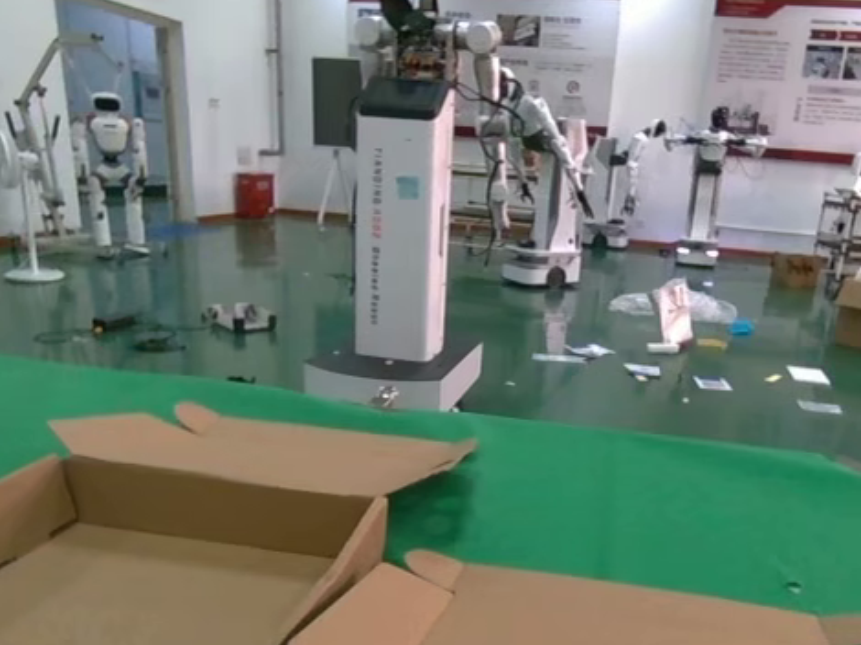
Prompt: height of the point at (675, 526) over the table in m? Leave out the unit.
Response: 0.000

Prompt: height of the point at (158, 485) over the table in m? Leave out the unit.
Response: 0.037

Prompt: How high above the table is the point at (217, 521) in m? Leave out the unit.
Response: 0.015

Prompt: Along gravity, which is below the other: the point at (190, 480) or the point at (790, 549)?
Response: point at (790, 549)

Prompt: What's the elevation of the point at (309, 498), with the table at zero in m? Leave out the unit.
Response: 0.043

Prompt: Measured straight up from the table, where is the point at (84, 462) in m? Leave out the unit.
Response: 0.047

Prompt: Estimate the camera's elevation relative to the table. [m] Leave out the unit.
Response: 0.286

